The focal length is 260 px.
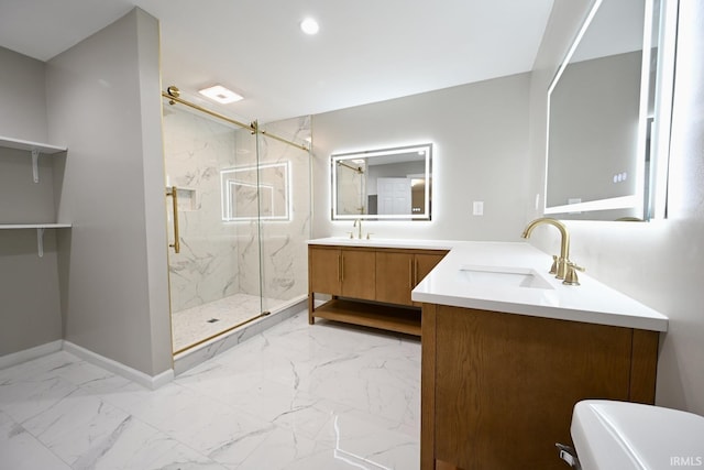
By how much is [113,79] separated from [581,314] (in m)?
2.65

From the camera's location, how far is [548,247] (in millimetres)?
1639

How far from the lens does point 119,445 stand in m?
1.28

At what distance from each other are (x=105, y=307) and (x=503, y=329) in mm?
2505

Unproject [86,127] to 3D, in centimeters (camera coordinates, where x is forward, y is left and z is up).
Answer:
(188, 189, 77)

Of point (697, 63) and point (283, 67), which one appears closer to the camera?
point (697, 63)

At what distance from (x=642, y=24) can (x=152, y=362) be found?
2.67 metres

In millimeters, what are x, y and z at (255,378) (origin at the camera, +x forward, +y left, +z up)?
(1822, 665, -988)

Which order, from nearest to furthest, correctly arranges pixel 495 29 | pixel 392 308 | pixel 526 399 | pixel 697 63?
1. pixel 697 63
2. pixel 526 399
3. pixel 495 29
4. pixel 392 308

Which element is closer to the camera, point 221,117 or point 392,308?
point 221,117

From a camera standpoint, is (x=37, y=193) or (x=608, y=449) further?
(x=37, y=193)

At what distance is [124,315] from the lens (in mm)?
1785

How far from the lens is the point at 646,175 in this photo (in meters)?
0.70

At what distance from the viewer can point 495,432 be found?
2.78 ft

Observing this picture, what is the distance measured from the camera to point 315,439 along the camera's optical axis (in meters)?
1.31

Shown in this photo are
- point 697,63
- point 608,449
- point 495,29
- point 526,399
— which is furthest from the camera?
point 495,29

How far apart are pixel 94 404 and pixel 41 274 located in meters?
1.33

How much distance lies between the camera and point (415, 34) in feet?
6.01

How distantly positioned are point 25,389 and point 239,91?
276cm

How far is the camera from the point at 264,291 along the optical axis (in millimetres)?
3084

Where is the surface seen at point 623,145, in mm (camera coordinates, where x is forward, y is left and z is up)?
(817, -840, 276)

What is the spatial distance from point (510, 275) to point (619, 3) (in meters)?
1.05

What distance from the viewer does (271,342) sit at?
2350mm
